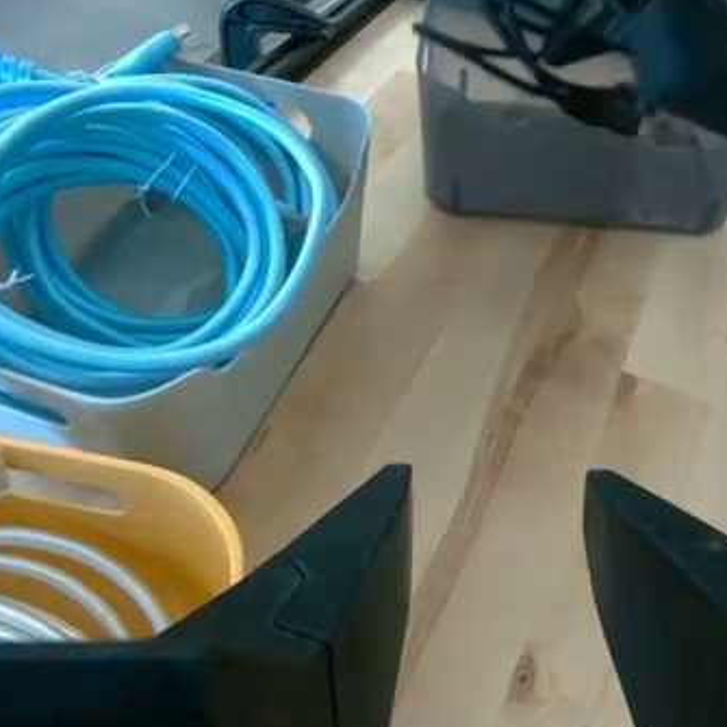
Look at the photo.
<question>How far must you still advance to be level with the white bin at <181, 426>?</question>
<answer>approx. 12.2 centimeters</answer>
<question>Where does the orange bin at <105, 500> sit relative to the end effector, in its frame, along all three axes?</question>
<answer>11.0 centimeters left / 5.2 centimeters down / 8.9 centimeters forward</answer>
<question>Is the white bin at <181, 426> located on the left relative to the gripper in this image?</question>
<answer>yes</answer>
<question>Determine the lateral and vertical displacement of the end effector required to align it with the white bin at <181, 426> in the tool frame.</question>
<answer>9.7 centimeters left / 4.2 centimeters down</answer>
